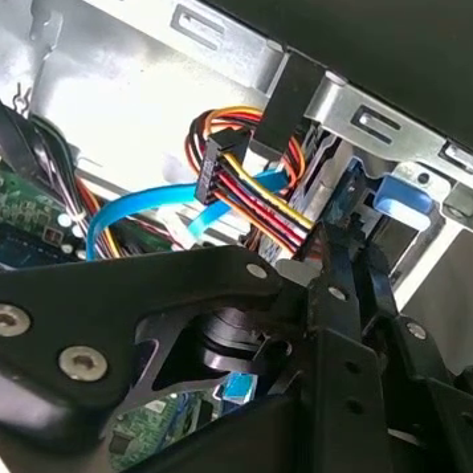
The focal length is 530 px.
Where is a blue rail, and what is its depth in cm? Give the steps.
Location: (395, 199)
Endpoints: (378, 189), (429, 214)
Span in the image = sqrt((429 - 378)^2 + (214 - 189)^2) = 57 px
Actual span: about 1.6 cm
Depth = focal length * actual span / span in the image = 530 * 1.6 / 57 = 14.9 cm
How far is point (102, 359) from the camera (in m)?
0.073
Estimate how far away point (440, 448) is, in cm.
8.8
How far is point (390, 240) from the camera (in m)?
0.163
